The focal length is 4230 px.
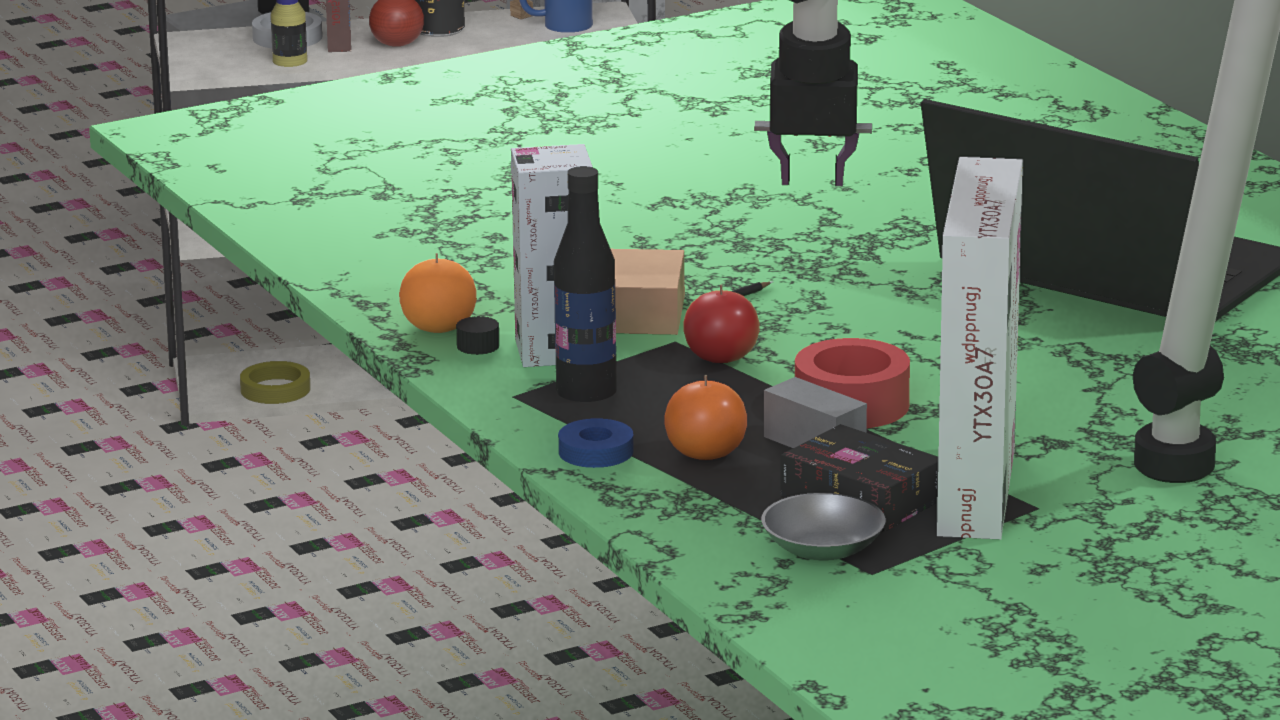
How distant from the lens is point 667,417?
4.02 metres

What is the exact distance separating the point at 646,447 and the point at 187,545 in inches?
69.45

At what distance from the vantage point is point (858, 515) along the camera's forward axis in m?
3.88

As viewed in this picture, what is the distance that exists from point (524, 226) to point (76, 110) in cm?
323.4

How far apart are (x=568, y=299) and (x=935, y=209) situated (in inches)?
19.95

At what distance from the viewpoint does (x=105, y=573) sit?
221.61 inches

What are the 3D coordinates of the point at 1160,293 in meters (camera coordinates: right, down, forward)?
(0.533, -0.068, 4.329)

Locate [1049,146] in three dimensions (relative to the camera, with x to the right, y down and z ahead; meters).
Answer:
(0.417, -0.217, 4.301)

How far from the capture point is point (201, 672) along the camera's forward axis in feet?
17.60

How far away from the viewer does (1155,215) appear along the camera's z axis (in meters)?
4.27

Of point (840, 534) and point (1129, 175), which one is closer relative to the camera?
point (840, 534)

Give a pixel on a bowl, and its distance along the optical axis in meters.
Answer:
[823, 525], 3.884 meters

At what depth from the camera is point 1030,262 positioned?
4408 mm

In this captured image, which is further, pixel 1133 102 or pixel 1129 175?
pixel 1133 102

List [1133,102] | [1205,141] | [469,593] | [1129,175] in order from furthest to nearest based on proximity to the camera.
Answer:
[469,593]
[1133,102]
[1129,175]
[1205,141]

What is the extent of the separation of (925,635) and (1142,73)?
1433 mm

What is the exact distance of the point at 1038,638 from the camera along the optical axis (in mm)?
3687

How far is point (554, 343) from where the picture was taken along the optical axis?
4.24 metres
